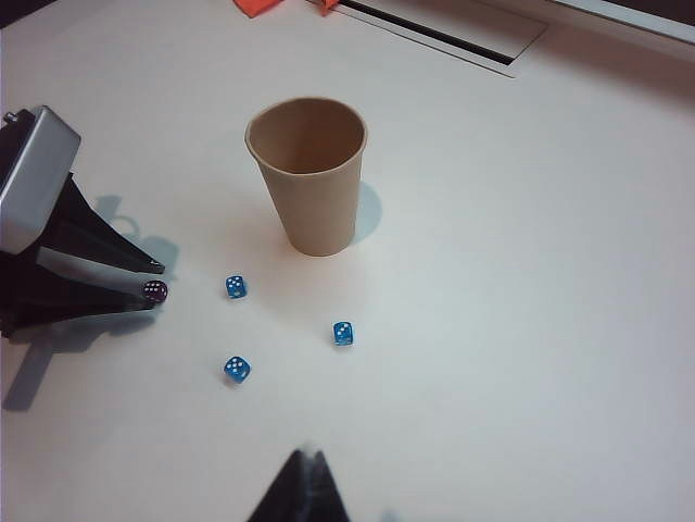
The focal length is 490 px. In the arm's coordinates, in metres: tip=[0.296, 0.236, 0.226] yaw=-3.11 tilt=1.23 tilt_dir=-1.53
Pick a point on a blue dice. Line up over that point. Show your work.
Blue dice: pixel (237, 369)
Spot straight below the gripper: below the picture
Error right in the picture ≈ -0.072 m
Error up in the picture ≈ 0.106 m
Picture right, in the arm's axes = (cos(yaw), sin(yaw)) = (cos(-3.11), sin(-3.11)) = (-1.000, -0.032)
Picture up, in the arm's axes = (-sin(yaw), cos(yaw)) = (0.032, -1.000)
Move = error right × picture right + error up × picture up = -0.072 × (-1.000, -0.032) + 0.106 × (0.032, -1.000) = (0.075, -0.104) m
Goal = tip + move = (0.296, 0.236) + (0.075, -0.104) = (0.371, 0.132) m
Length of the move = √(0.075² + (-0.104)²) = 0.128 m
Lined up already (within 0.02 m)? 0.128 ≥ 0.02, so no
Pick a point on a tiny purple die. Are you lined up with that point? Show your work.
Tiny purple die: pixel (155, 290)
Spot straight below the gripper: below the picture
Error right in the picture ≈ -0.139 m
Error up in the picture ≈ 0.165 m
Picture right, in the arm's axes = (cos(yaw), sin(yaw)) = (cos(-3.11), sin(-3.11)) = (-1.000, -0.032)
Picture up, in the arm's axes = (-sin(yaw), cos(yaw)) = (0.032, -1.000)
Move = error right × picture right + error up × picture up = -0.139 × (-1.000, -0.032) + 0.165 × (0.032, -1.000) = (0.144, -0.161) m
Goal = tip + move = (0.296, 0.236) + (0.144, -0.161) = (0.440, 0.075) m
Length of the move = √(0.144² + (-0.161)²) = 0.216 m
Lined up (within 0.02 m)? 0.216 ≥ 0.02, so no
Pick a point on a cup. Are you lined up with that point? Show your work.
Cup: pixel (307, 141)
Spot straight below the gripper: below the picture
Error right in the picture ≈ -0.033 m
Error up in the picture ≈ 0.254 m
Picture right, in the arm's axes = (cos(yaw), sin(yaw)) = (cos(-3.11), sin(-3.11)) = (-1.000, -0.032)
Picture up, in the arm's axes = (-sin(yaw), cos(yaw)) = (0.032, -1.000)
Move = error right × picture right + error up × picture up = -0.033 × (-1.000, -0.032) + 0.254 × (0.032, -1.000) = (0.041, -0.253) m
Goal = tip + move = (0.296, 0.236) + (0.041, -0.253) = (0.337, -0.017) m
Length of the move = √(0.041² + (-0.253)²) = 0.256 m
Lined up (within 0.02 m)? 0.256 ≥ 0.02, so no
